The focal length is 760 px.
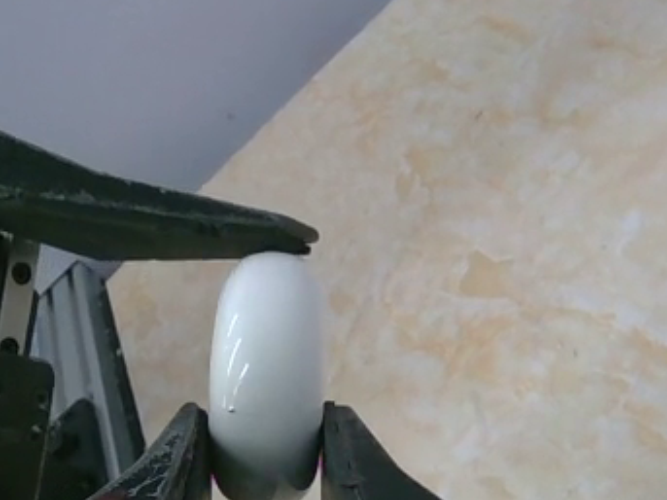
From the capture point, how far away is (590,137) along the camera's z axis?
438mm

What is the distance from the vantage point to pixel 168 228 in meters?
0.151

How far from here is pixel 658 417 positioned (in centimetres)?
31.6

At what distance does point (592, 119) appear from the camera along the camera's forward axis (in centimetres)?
44.5

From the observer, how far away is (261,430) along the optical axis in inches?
4.84

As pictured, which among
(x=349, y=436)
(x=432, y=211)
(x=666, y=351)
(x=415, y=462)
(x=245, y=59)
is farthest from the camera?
(x=245, y=59)

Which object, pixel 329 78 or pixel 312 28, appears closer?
pixel 329 78

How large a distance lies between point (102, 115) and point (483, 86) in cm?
35.9

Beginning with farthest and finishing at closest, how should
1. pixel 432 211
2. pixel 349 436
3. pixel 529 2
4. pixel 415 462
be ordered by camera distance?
pixel 529 2 → pixel 432 211 → pixel 415 462 → pixel 349 436

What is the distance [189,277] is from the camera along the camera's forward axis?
0.612 meters

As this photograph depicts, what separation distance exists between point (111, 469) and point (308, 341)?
0.442 metres

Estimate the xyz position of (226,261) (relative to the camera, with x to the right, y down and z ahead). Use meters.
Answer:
(-0.084, 0.010, 0.592)

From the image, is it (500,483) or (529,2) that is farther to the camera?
(529,2)

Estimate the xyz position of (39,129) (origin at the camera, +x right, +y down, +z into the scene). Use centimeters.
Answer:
(-26.6, -10.9, 68.7)

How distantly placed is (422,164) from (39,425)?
1.211ft

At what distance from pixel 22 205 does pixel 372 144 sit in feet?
1.422

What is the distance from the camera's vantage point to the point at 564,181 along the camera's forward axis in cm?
42.8

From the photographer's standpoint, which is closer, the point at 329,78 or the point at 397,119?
the point at 397,119

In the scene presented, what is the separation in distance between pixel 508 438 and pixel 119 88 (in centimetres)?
49.9

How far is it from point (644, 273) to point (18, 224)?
0.294 meters

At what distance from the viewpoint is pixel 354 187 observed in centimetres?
54.6

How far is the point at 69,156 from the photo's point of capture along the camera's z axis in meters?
0.710

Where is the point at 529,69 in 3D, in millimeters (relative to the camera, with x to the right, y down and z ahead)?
(126, -115, 507)
